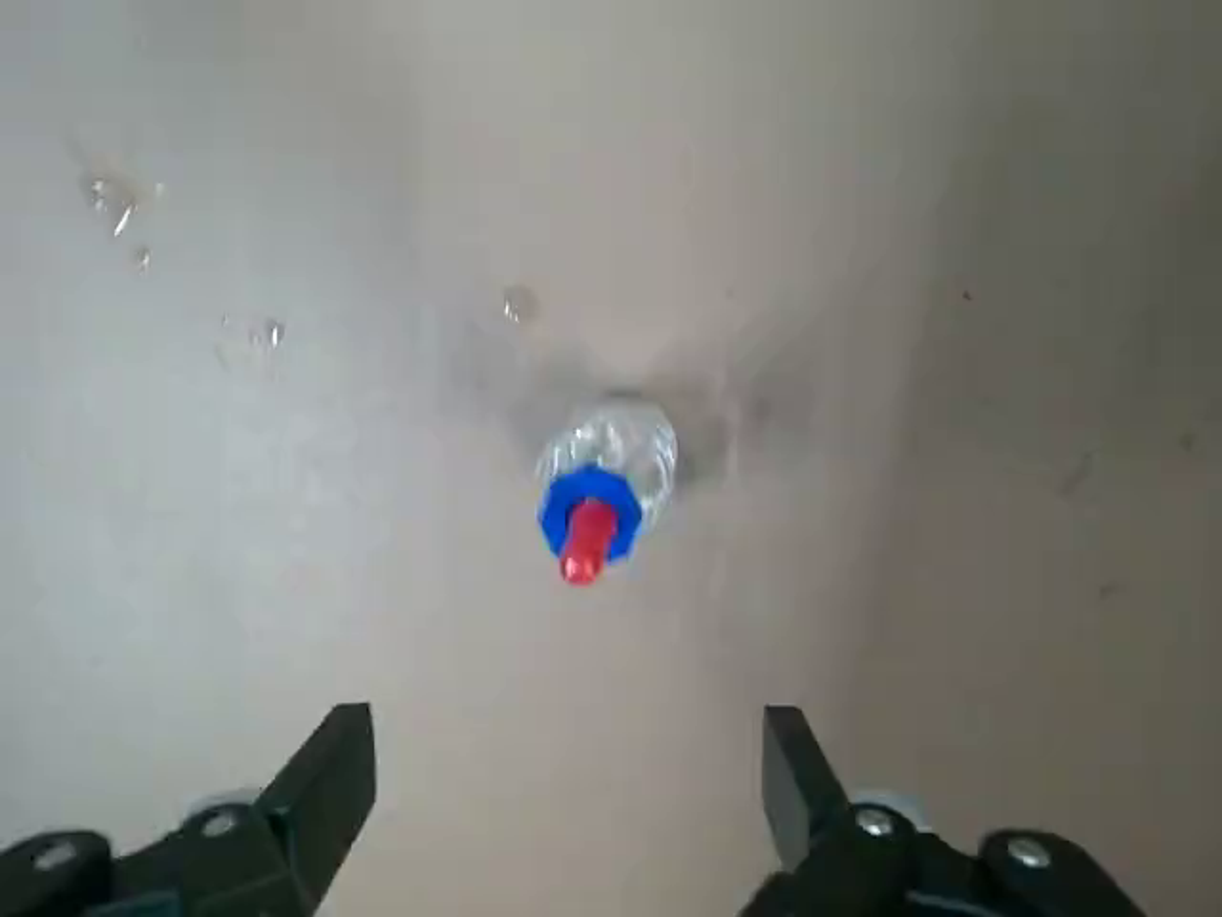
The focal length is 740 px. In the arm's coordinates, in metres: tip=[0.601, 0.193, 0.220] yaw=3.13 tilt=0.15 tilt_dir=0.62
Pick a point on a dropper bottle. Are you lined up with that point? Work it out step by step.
Dropper bottle: at (602, 486)
Spot straight below the gripper: (626, 557)
Offset right in the image ≈ -0.008 m
Offset up in the image ≈ 0.026 m
Image right, in the arm's axes = (cos(yaw), sin(yaw)) = (cos(3.13), sin(3.13)) = (-1.000, 0.012)
Image up, in the arm's axes = (-sin(yaw), cos(yaw)) = (-0.012, -1.000)
Move = offset right · image right + offset up · image up = -0.008 · (-1.000, 0.012) + 0.026 · (-0.012, -1.000) = (0.008, -0.026) m
New position = tip + move = (0.601, 0.193) + (0.008, -0.026) = (0.609, 0.167) m
Distance to move = √(0.008² + (-0.026)²) = 0.027 m
Lined up (within 0.02 m)? 0.027 ≥ 0.02, so no
